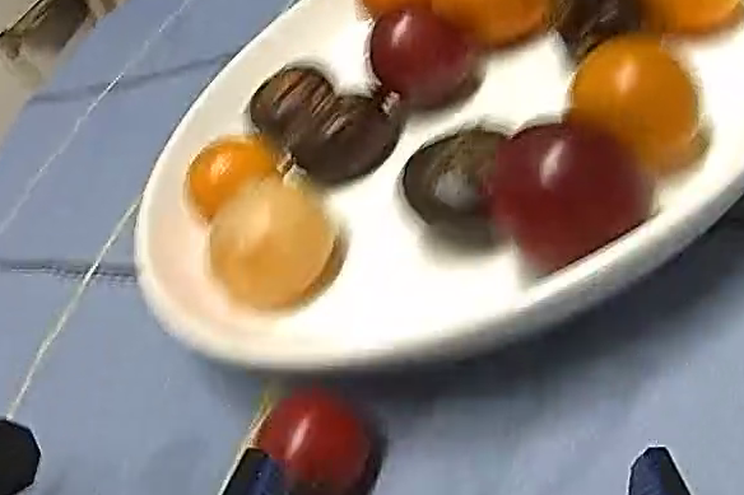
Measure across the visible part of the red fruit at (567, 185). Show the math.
Physical size ≈ 3.5 cm
Edge pixels: (501, 227), (626, 148)
Size in the image = √((626 − 501)² + (227 − 148)²) = 148 px
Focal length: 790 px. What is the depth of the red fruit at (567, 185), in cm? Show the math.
Distance = focal length × physical size ÷ size in the image = 790 × 3.5 ÷ 148 = 18.7 cm
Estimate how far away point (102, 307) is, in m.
0.321
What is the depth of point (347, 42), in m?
0.348
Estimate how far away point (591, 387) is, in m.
0.191
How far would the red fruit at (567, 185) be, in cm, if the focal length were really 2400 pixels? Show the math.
Distance = focal length × physical size ÷ size in the image = 2400 × 3.5 ÷ 148 = 56.8 cm
